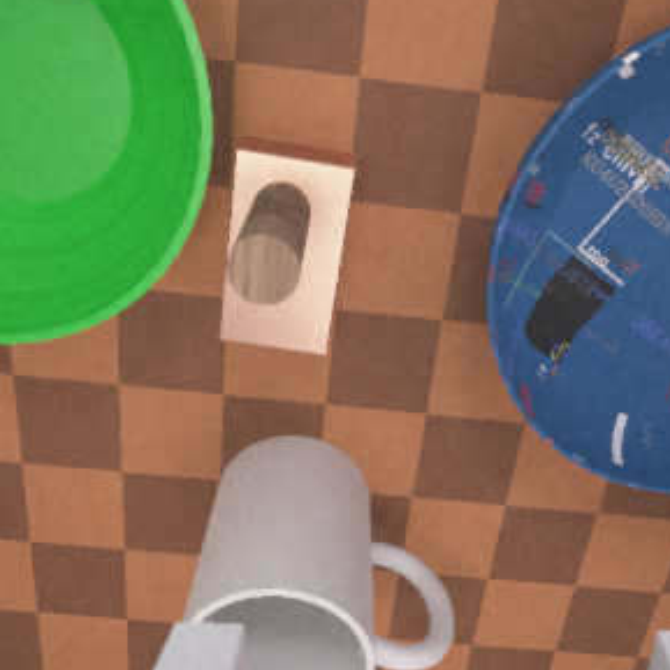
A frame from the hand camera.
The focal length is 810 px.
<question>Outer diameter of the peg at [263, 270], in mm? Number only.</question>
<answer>20</answer>
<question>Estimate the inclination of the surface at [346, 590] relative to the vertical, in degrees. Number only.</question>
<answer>0</answer>
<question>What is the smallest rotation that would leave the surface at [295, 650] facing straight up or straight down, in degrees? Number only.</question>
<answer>90</answer>
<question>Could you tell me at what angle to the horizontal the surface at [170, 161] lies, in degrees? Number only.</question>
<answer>56</answer>
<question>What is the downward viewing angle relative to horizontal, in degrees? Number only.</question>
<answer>67</answer>
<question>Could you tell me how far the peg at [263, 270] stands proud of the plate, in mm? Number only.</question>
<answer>65</answer>
